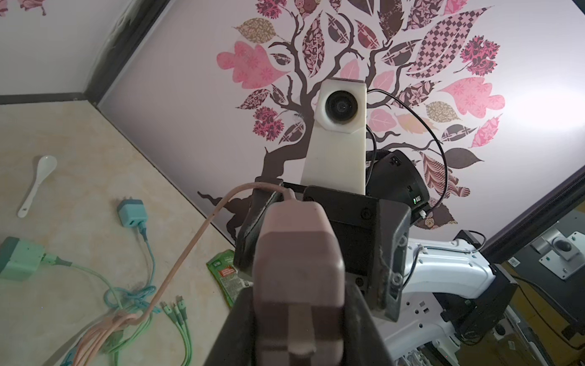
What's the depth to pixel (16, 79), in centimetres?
55.8 centimetres
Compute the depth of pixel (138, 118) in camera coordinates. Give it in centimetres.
77.4 centimetres
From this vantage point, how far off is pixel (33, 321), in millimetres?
378 millimetres
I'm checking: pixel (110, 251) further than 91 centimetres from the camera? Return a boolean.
False
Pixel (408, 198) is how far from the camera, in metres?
0.268 metres
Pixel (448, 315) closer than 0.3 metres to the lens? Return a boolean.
False
